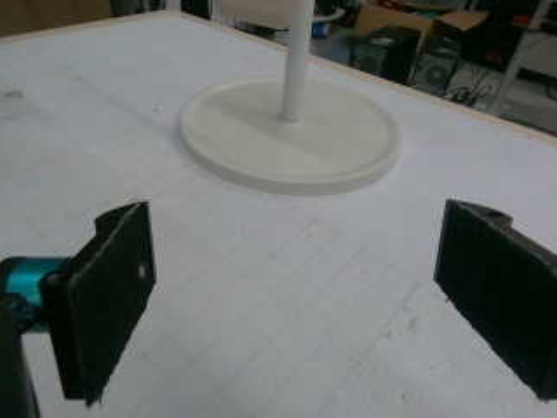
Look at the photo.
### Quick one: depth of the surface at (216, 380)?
6.9 inches.

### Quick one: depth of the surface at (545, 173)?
13.4 inches.

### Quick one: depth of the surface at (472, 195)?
12.1 inches.

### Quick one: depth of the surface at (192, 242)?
9.5 inches.

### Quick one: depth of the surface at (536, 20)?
62.3 inches.

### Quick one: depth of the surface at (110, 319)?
2.9 inches.

